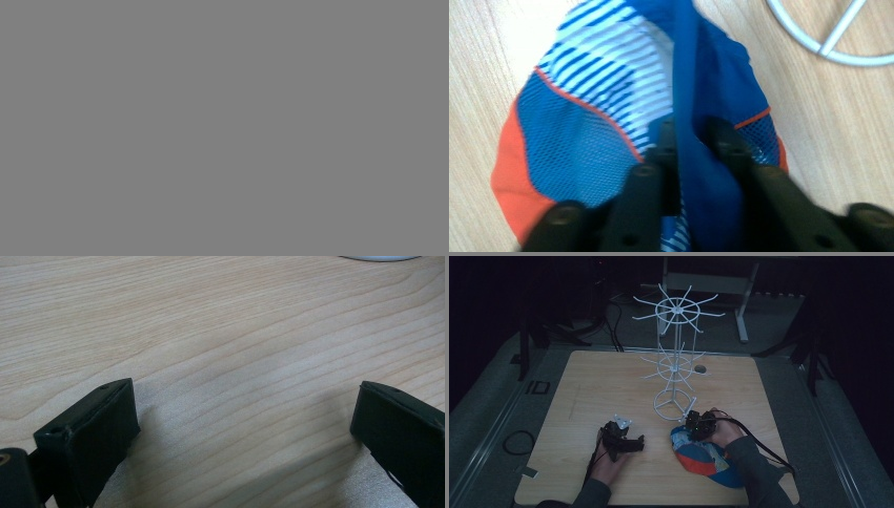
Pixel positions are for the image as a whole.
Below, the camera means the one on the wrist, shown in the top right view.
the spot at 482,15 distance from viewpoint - 0.127 meters
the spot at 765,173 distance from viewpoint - 0.071 meters
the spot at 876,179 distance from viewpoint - 0.149 meters
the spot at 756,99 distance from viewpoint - 0.111 meters
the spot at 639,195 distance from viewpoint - 0.063 meters
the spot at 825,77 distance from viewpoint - 0.141 meters
